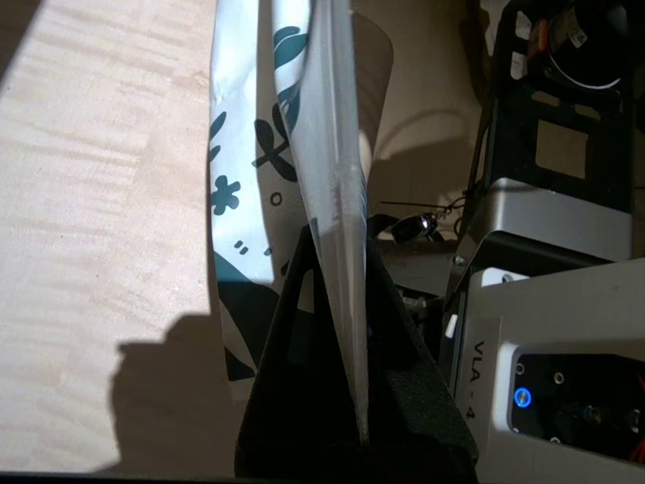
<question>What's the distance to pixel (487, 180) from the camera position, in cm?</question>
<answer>40.6 centimetres.</answer>
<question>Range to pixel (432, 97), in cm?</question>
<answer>118.7 centimetres.</answer>
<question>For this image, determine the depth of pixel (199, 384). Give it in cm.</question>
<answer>21.0 centimetres.</answer>
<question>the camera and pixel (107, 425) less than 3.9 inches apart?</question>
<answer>Nope.</answer>
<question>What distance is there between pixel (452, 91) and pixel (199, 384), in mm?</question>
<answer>1181 millimetres.</answer>
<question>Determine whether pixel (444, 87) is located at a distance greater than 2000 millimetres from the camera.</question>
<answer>Nope.</answer>
